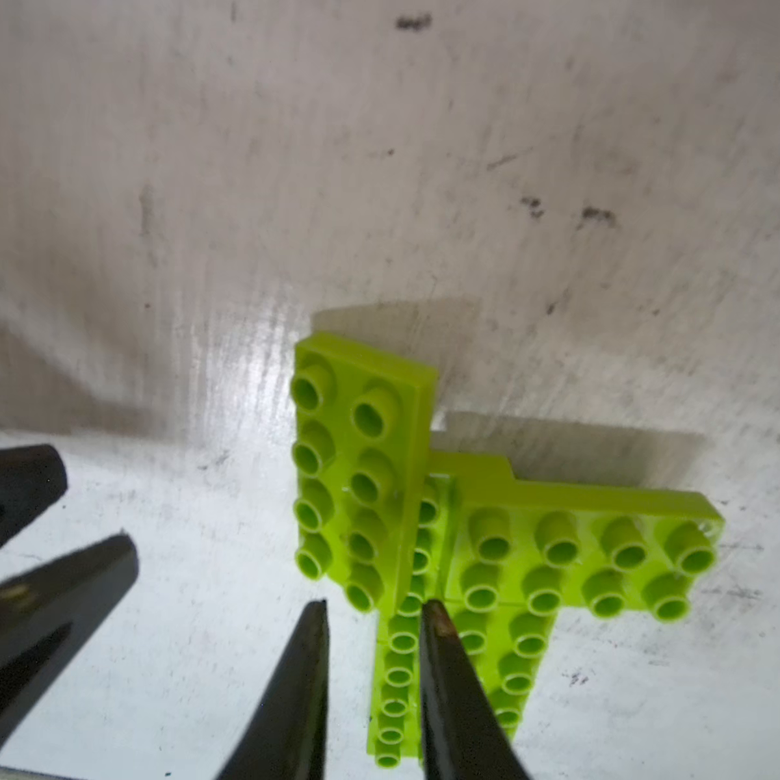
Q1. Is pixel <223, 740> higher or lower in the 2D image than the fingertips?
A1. lower

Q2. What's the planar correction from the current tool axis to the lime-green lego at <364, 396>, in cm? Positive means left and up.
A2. [+0.2, +4.6]

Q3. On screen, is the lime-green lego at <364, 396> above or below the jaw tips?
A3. above

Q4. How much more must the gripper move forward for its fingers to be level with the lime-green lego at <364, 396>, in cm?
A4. 1.5

